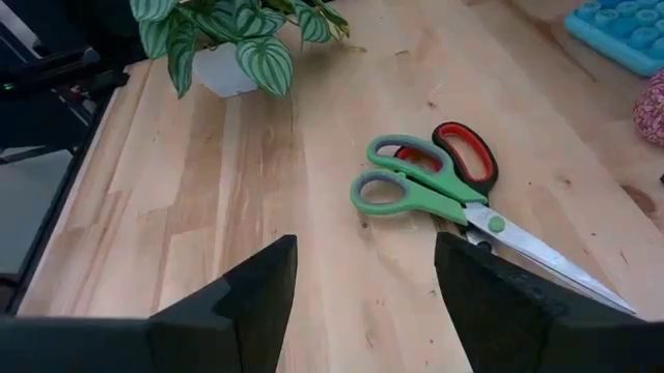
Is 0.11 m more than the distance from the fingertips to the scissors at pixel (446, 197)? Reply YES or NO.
NO
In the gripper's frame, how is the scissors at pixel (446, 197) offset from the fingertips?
right by 0.071 m, down by 0.034 m and forward by 0.128 m
